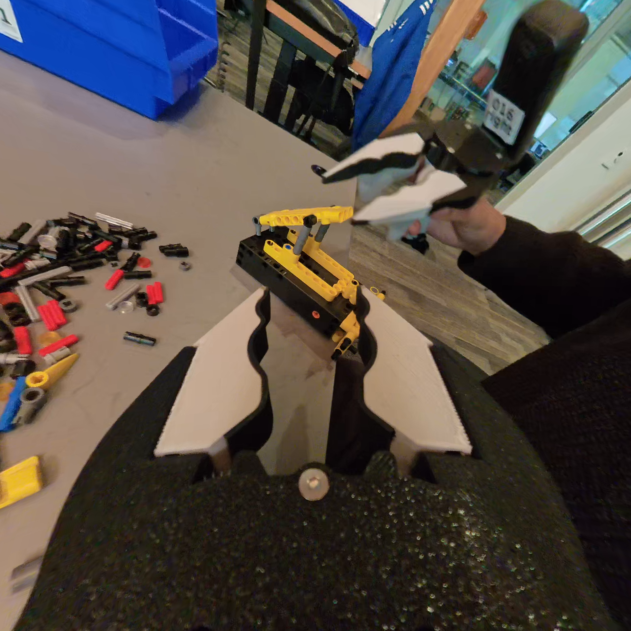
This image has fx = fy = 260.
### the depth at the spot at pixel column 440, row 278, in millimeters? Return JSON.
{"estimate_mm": 2052}

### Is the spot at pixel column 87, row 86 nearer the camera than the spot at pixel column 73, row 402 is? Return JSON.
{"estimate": false}

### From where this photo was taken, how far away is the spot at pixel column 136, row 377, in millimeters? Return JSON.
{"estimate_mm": 149}

